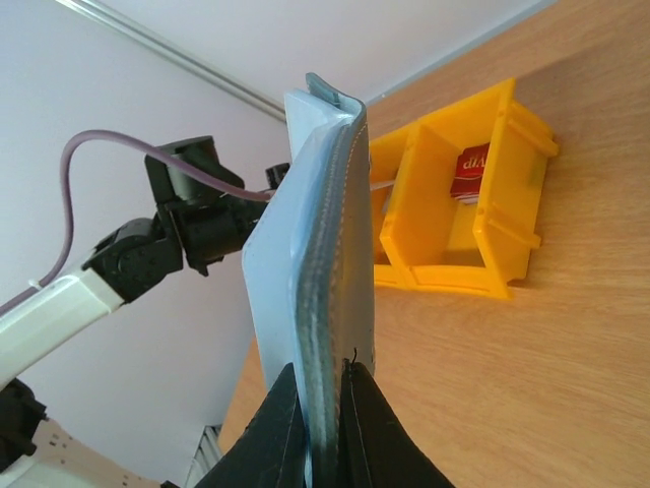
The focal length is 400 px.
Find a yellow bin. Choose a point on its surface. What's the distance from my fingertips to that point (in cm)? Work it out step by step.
Where the fingertips would meet: at (324, 382), depth ~ 9.5 cm
Yellow bin: at (439, 243), depth ~ 42.6 cm
Forward = object depth - fingertip depth = 42.6 - 9.5 = 33.1 cm
Right of the fingertips ~ 12.4 cm
Down from the fingertips ~ -3.1 cm
Distance = sqrt(forward**2 + right**2 + down**2) = sqrt(33.1**2 + 12.4**2 + (-3.1)**2) = 35.5 cm
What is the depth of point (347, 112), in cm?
12.8
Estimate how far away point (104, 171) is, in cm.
78.2
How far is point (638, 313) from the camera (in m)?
0.262
